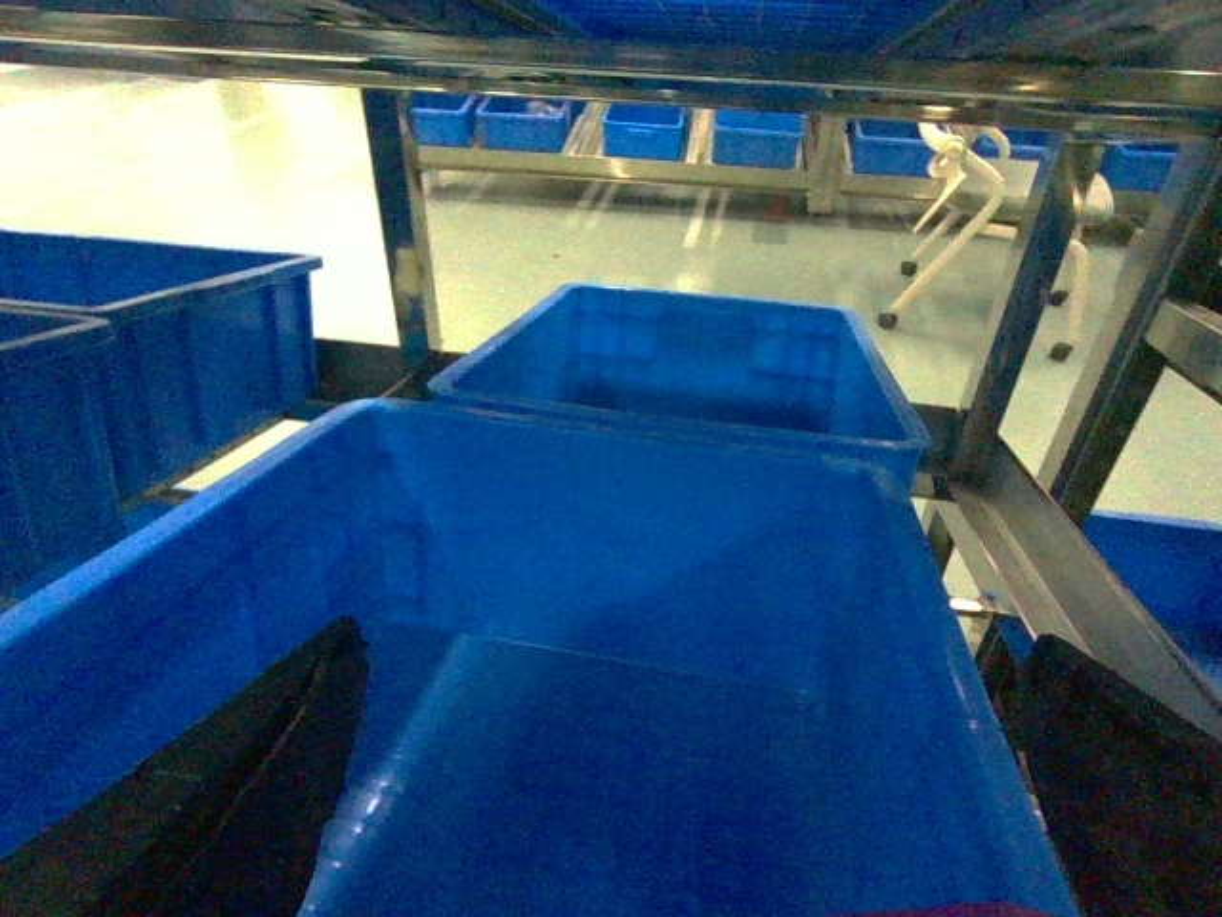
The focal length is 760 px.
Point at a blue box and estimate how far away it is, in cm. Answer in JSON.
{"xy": [745, 371], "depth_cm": 87.0}
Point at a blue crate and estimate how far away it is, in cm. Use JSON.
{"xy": [214, 329], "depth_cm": 75.5}
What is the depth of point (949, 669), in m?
0.263
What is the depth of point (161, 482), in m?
0.712
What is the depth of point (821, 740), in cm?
44.3
